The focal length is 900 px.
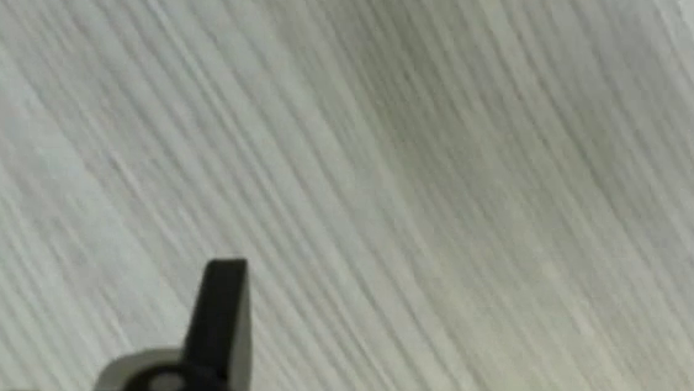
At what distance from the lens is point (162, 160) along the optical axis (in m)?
0.209

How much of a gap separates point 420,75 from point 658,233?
0.064 meters

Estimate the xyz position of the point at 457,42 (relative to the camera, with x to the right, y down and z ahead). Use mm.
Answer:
(23, -32, 193)

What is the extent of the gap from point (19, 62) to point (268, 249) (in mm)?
71

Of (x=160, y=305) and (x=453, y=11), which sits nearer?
(x=453, y=11)

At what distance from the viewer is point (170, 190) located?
0.692 ft

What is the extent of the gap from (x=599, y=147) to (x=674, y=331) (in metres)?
0.049

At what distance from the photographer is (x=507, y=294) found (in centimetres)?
21.2

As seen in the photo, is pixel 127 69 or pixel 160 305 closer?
pixel 127 69

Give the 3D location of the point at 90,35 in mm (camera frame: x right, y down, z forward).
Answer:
(-57, -36, 200)

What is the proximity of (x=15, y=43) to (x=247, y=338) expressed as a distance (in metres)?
0.099

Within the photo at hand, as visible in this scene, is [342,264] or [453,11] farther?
[342,264]

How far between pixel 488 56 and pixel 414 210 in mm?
39

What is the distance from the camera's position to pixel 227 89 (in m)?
0.201

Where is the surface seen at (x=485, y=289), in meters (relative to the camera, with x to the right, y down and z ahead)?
(0.032, 0.022, 0.212)

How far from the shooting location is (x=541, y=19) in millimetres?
190

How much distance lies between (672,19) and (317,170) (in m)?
0.081

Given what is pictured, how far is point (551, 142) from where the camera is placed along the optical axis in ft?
0.650

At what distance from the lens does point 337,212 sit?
20.9cm

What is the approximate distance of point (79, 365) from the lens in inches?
9.08

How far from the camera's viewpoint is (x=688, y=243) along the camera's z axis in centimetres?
20.3
